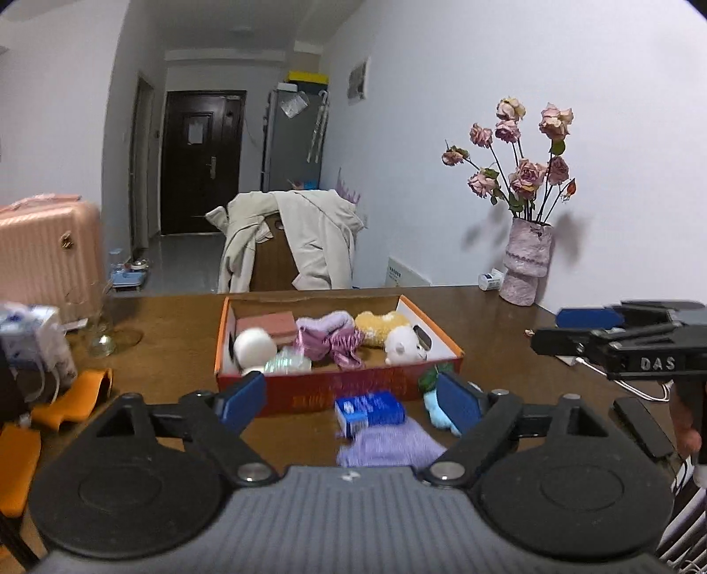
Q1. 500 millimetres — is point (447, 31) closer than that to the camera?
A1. No.

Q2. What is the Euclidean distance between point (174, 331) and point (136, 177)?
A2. 3754 millimetres.

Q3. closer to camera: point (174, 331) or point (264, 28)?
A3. Point (174, 331).

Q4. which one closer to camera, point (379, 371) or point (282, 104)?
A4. Point (379, 371).

